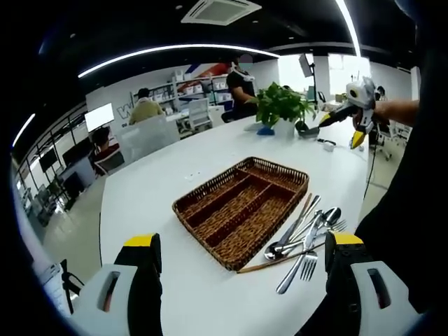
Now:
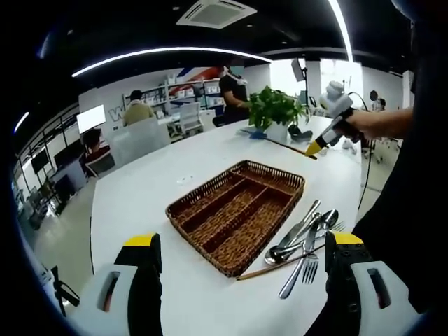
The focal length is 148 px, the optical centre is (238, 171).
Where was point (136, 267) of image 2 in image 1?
on the gripper
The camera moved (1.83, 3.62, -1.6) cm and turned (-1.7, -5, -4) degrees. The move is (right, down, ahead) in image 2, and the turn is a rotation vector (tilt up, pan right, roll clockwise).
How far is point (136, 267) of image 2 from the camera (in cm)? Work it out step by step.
Same point in image 1: it moves with the camera, so can't triangulate
Depth: about 5.5 cm
